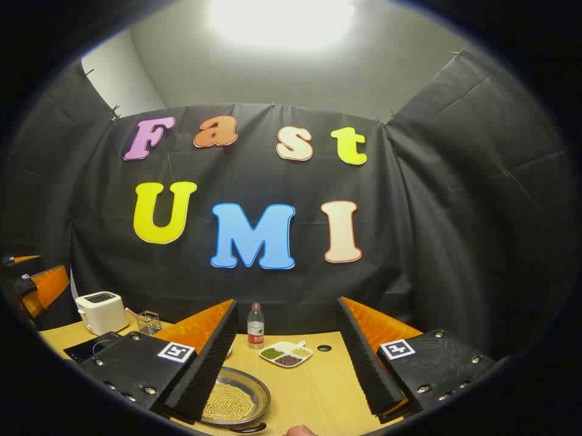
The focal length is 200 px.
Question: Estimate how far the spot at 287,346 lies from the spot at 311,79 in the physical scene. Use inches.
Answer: Close to 104.8 inches.

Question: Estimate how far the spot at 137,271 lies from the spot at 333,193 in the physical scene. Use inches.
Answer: Close to 39.4 inches.

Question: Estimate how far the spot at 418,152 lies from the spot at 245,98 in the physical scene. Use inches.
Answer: Close to 88.6 inches.

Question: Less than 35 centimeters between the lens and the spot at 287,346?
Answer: No.

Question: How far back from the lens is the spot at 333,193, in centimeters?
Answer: Approximately 87.3 centimeters.

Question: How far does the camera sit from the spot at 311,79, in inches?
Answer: Its depth is about 68.0 inches.

